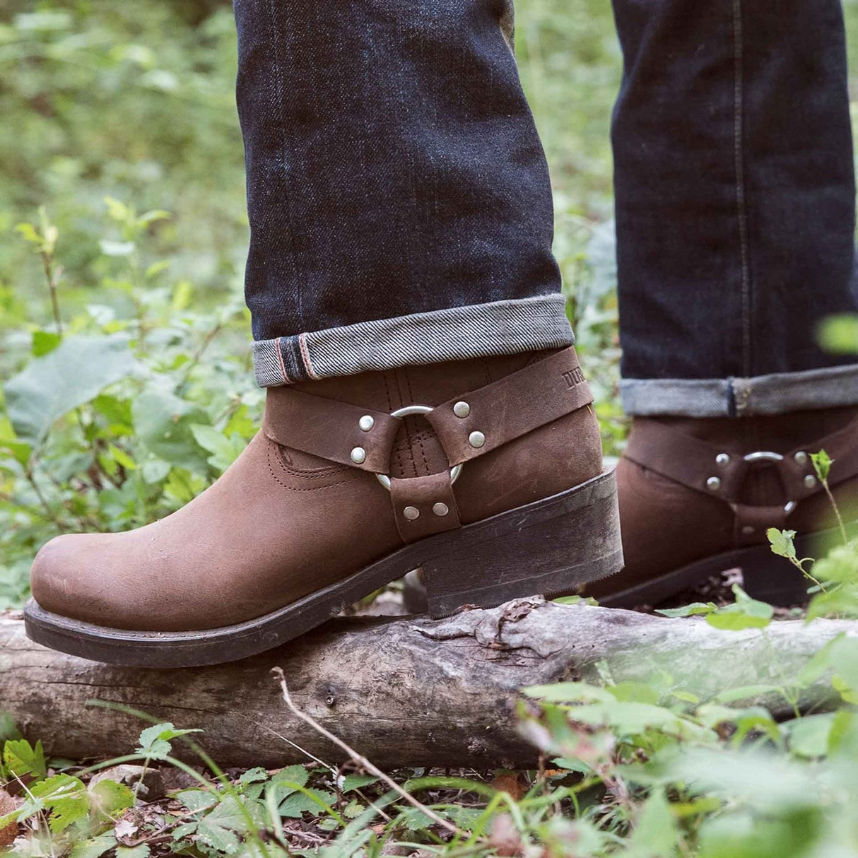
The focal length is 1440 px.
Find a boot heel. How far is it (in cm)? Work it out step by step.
Position in the image: (529, 550)
Opposite edges: (426, 590), (618, 516)
Size in the image = sqrt((618 - 426)**2 + (590 - 516)**2) = 206 px
Real size ~ 10.7 cm
Depth = focal length * real size / size in the image = 1440 * 10.7 / 206 = 74.8 cm
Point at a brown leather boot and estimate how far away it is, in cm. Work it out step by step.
Position in the image: (351, 516)
Opposite edges: (29, 618), (596, 438)
Size in the image = sqrt((596 - 29)**2 + (618 - 438)**2) = 595 px
Real size ~ 30.7 cm
Depth = focal length * real size / size in the image = 1440 * 30.7 / 595 = 74.3 cm
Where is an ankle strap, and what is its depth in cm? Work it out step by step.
Position in the image: (448, 420)
Opposite edges: (271, 438), (592, 400)
Size in the image = sqrt((592 - 271)**2 + (438 - 400)**2) = 323 px
Real size ~ 16.5 cm
Depth = focal length * real size / size in the image = 1440 * 16.5 / 323 = 73.6 cm
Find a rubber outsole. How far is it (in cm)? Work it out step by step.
Position in the image: (444, 560)
Opposite edges: (37, 642), (616, 530)
Size in the image = sqrt((616 - 37)**2 + (642 - 530)**2) = 590 px
Real size ~ 30.5 cm
Depth = focal length * real size / size in the image = 1440 * 30.5 / 590 = 74.4 cm
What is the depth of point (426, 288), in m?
0.706
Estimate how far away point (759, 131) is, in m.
0.857
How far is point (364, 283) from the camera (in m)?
0.705
